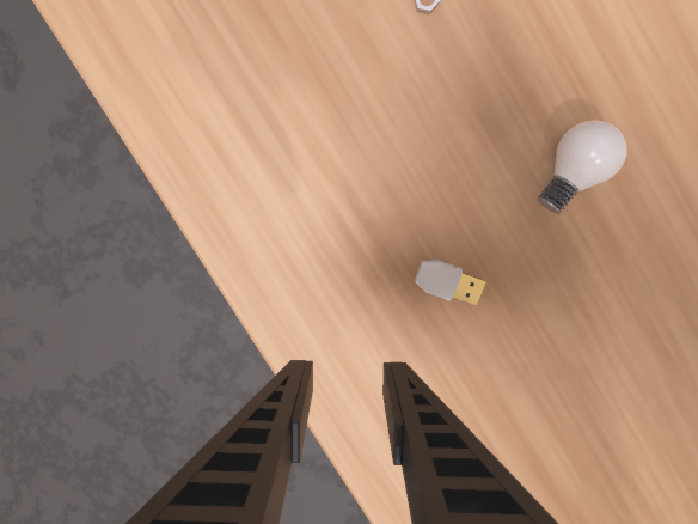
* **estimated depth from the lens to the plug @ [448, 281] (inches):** 8.7
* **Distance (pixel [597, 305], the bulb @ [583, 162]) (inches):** 2.8
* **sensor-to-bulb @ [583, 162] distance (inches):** 7.8
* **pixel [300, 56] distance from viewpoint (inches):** 8.6
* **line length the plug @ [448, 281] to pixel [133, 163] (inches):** 41.6
